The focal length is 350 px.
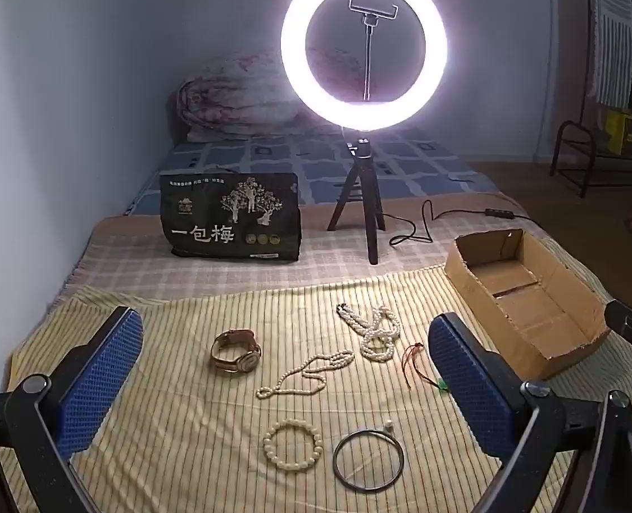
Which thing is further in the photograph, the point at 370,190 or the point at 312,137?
the point at 312,137

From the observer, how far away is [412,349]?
423mm

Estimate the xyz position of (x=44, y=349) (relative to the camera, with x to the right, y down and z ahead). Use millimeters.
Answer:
(-376, 148, 368)

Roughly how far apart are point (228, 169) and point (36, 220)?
626mm

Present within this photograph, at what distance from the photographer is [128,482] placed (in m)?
0.259

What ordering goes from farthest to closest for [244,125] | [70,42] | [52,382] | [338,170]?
[244,125], [338,170], [70,42], [52,382]

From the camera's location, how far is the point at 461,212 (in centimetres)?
73.3

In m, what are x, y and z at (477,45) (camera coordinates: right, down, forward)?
(0.980, -1.172, 1.577)

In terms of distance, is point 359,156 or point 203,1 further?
point 203,1

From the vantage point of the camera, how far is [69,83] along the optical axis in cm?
47.7

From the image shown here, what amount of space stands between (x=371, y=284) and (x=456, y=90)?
5.685 feet

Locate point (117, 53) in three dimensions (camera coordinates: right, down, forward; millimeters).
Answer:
(-502, -511, 665)

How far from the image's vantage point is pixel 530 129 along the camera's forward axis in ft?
6.246

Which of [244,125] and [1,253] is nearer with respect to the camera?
[1,253]

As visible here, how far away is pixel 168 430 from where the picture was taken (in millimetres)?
320

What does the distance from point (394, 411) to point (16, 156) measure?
0.617 m

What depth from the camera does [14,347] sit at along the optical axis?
0.346 metres

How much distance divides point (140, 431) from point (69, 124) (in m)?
0.556

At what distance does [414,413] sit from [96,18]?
0.945m

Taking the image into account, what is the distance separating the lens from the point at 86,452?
0.272 metres

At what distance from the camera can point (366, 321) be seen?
0.470 metres

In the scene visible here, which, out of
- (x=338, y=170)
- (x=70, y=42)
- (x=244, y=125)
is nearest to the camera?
(x=70, y=42)

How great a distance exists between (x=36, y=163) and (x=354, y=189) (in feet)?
2.318
